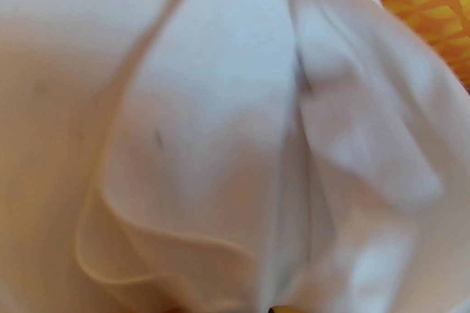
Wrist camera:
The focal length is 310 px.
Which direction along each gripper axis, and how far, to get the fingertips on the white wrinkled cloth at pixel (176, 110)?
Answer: left 0.9 centimetres, up 5.0 centimetres and forward 3.8 centimetres
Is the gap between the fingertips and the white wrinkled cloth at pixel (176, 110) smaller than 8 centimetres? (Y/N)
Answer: Y
